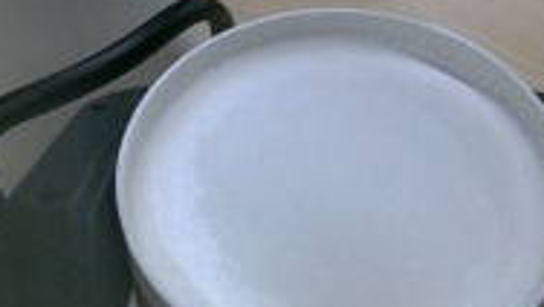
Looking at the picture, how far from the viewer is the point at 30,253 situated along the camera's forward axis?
0.229 feet

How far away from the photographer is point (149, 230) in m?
0.072

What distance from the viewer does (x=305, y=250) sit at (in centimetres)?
7.0

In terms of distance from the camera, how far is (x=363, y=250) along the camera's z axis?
69 mm

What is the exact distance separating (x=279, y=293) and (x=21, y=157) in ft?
0.378

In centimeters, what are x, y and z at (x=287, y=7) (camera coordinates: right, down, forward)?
(0.9, -8.0, 33.8)

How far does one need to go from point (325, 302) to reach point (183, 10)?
0.086 m

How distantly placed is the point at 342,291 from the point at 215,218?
0.016m

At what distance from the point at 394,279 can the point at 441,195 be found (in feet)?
0.039

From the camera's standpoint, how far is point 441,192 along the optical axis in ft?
0.240

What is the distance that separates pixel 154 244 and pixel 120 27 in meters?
0.080

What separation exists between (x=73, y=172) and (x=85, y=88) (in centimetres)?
5.1

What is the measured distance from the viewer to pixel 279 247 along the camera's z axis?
0.070 meters

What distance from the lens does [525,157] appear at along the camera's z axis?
76mm

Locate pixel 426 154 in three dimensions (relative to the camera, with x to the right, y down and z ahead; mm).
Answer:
(19, 0, 77)

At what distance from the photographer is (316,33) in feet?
0.294

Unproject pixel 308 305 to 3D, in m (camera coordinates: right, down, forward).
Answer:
(0.004, 0.015, 0.066)

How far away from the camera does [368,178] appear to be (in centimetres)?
7.5
